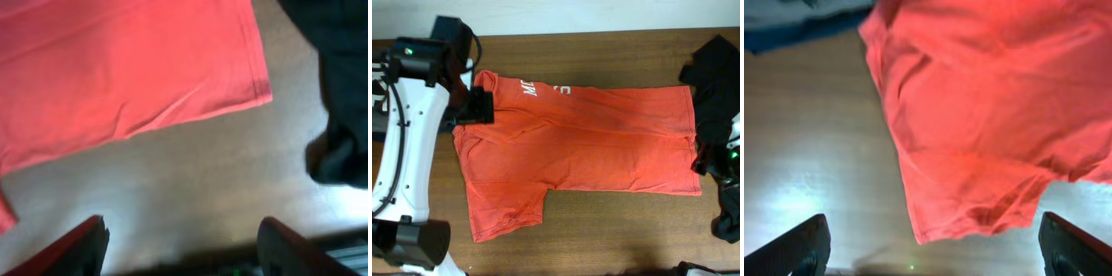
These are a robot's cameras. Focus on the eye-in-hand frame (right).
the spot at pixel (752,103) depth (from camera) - 0.35m
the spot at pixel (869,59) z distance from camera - 0.31m
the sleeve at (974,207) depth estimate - 0.37m
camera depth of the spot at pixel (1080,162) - 0.33m
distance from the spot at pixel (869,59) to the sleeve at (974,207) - 0.25m
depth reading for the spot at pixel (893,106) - 0.33m
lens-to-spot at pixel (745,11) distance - 0.24m
